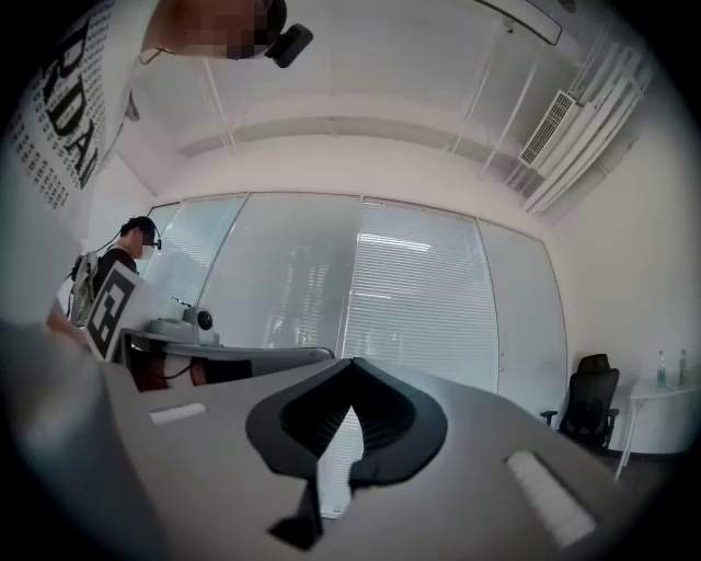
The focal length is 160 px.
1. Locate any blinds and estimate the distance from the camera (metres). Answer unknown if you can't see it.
column 415, row 295, 1.10 meters
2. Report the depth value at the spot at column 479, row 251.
1.26 meters.
